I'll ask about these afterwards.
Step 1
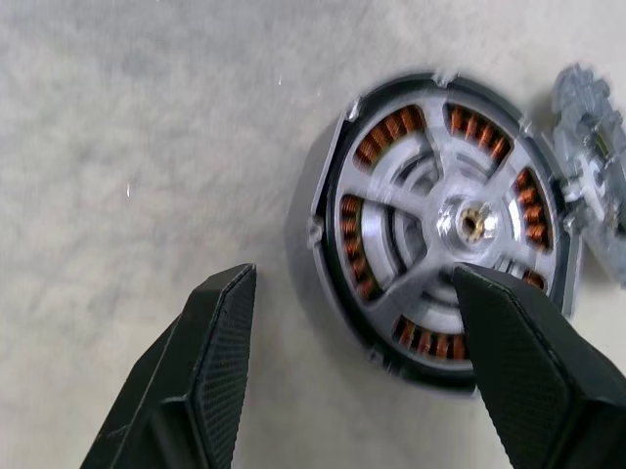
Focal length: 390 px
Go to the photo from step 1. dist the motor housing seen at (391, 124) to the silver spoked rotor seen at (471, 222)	0.034 m
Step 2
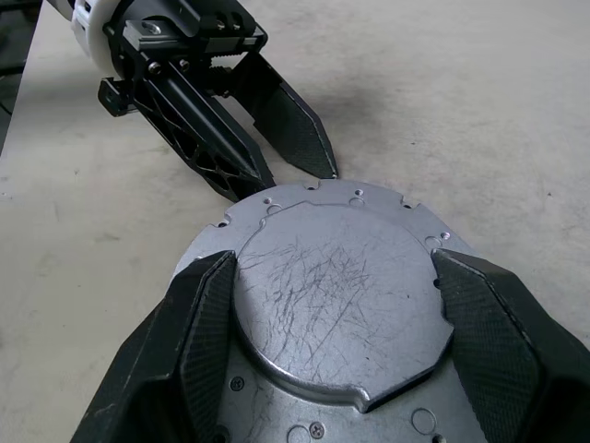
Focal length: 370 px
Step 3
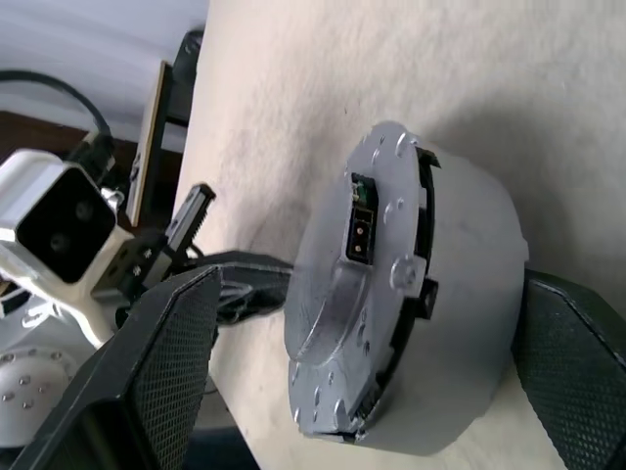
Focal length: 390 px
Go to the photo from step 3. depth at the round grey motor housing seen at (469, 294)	0.077 m
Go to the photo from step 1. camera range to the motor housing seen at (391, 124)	0.104 m
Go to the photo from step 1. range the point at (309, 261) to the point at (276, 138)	0.037 m
